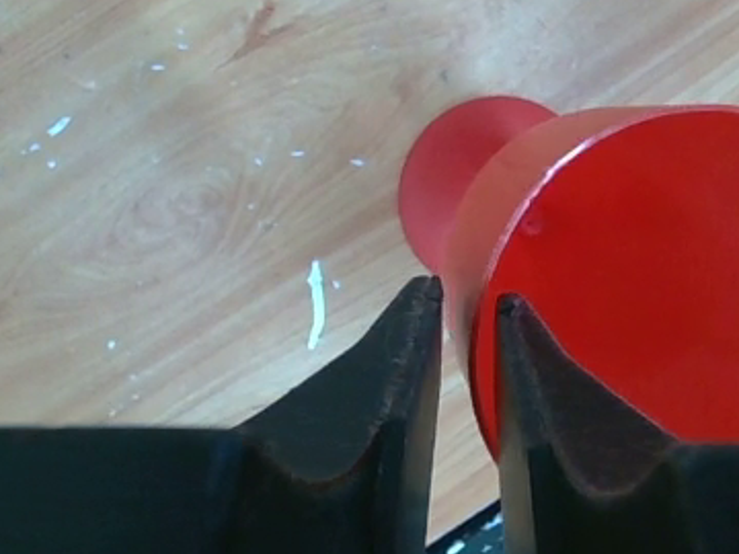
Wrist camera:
Q1. Range to the point at column 705, row 37 in m?
A1. 0.285 m

Q2. Report the depth difference of the point at column 15, row 58 with respect to the point at column 362, row 388. Use m.
A2. 0.176 m

Q3. How much larger is the depth of the point at column 602, row 81 than that of the point at column 579, row 245 in m?
A3. 0.067 m

Q4. Estimate the distance between the camera and the point at column 343, row 200. Use m.
A4. 0.293 m

Q5. Under 0.6 m from the camera, the point at column 436, row 263? Reply YES or NO.
A5. YES

Q6. Say how far the point at column 362, row 388 is from the point at column 602, row 81. Use m.
A6. 0.226 m

